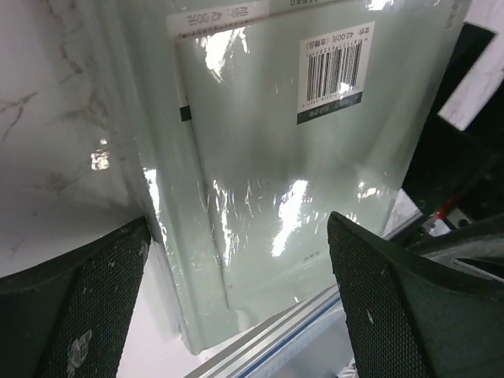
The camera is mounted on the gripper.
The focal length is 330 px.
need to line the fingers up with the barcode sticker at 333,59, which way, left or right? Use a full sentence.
To bring the tool in line with the barcode sticker at 333,59, nudge it right.
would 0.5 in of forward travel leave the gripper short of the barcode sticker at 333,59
yes
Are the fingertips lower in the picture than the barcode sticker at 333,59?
Yes.
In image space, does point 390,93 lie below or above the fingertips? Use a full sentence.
In the photo, point 390,93 is above the fingertips.
